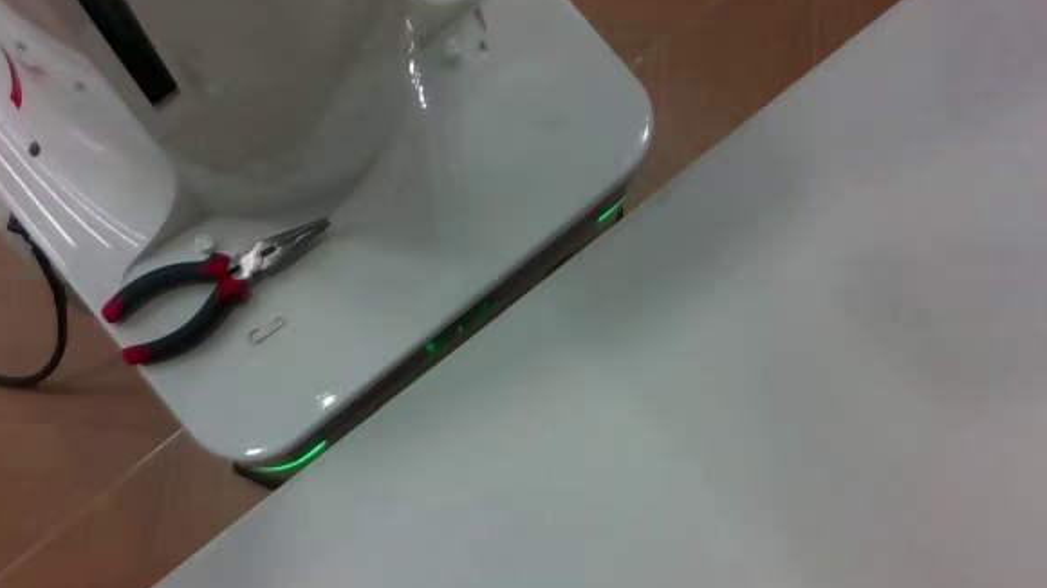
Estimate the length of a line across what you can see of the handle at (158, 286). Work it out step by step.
True size ≈ 9.0 cm
Endpoints: (102, 310), (229, 258)
Size in pixels = sqrt((229 - 102)^2 + (310 - 258)^2) = 137 px
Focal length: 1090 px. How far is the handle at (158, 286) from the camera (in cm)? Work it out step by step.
Distance = focal length * true size / size in pixels = 1090 * 9.0 / 137 = 71.6 cm
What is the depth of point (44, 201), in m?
0.73
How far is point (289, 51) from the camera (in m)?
0.59
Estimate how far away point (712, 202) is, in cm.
25.2
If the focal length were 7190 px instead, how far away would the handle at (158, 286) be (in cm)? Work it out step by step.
Distance = focal length * true size / size in pixels = 7190 * 9.0 / 137 = 472.3 cm
